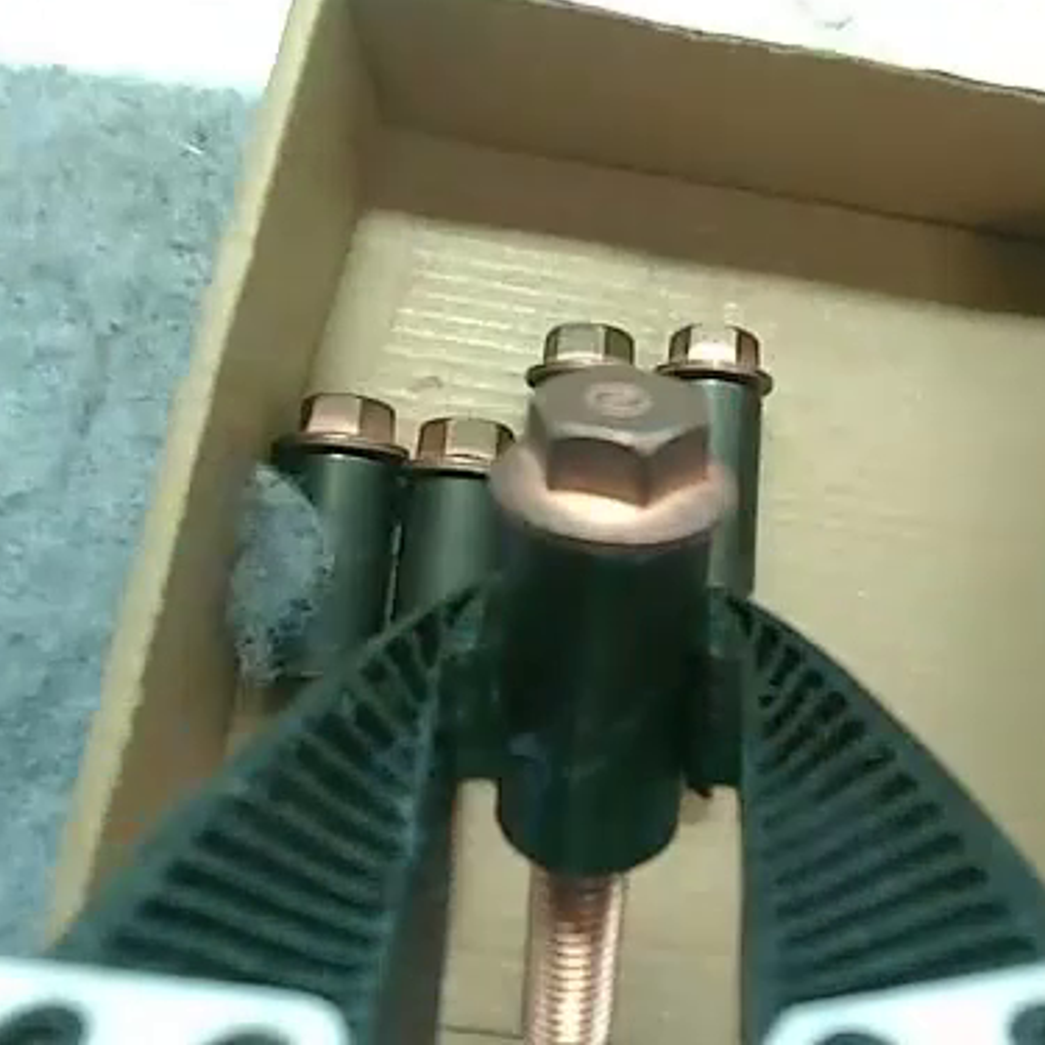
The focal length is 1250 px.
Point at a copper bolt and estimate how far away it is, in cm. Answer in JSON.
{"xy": [575, 912], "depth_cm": 12.1}
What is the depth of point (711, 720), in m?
0.112
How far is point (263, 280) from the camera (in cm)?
17.5
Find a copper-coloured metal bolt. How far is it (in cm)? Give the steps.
Location: (569, 341)
Edges: (545, 356), (629, 336)
Span in pixels = √((629 − 545)² + (356 − 336)²) = 86 px
Actual span ≈ 1.4 cm
Distance from the camera = focal length × actual span ÷ span in pixels = 1250 × 1.4 ÷ 86 = 20.3 cm
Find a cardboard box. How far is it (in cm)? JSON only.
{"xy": [1004, 291], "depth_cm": 23.7}
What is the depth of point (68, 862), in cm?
14.3
